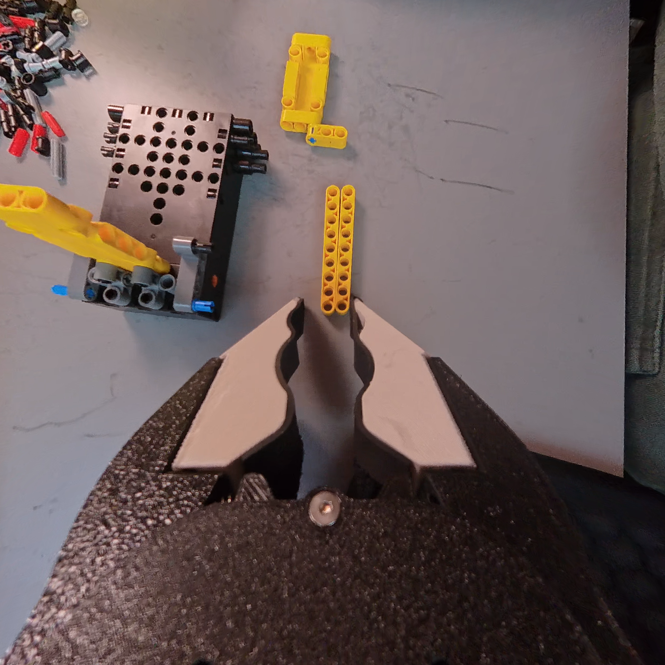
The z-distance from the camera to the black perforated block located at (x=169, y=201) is 13.7 cm.
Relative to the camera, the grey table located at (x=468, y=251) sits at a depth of 15.8 cm.
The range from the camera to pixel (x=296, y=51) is 16.4 cm.
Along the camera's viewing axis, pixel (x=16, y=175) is 16.4 cm out.
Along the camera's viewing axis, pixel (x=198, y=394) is 8.1 cm out.
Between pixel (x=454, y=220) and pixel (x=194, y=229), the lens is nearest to pixel (x=194, y=229).
